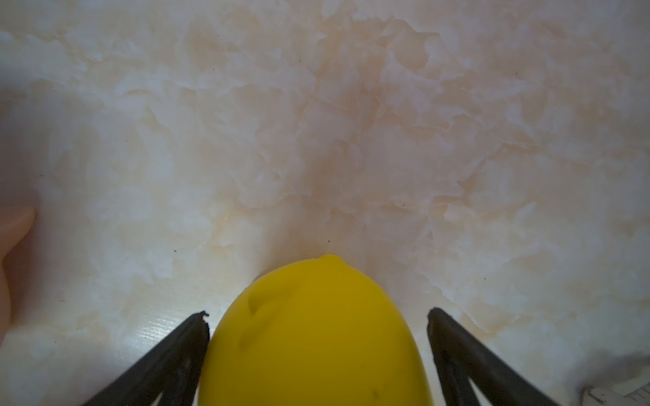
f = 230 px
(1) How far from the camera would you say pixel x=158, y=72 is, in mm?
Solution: 148
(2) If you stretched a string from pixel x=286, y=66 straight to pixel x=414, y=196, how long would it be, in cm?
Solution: 12.2
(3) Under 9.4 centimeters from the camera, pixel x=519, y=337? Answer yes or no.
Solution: no
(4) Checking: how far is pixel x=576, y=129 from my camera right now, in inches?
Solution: 6.6
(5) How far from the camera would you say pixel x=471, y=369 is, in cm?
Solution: 7.1
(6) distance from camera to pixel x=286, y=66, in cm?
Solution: 15.4
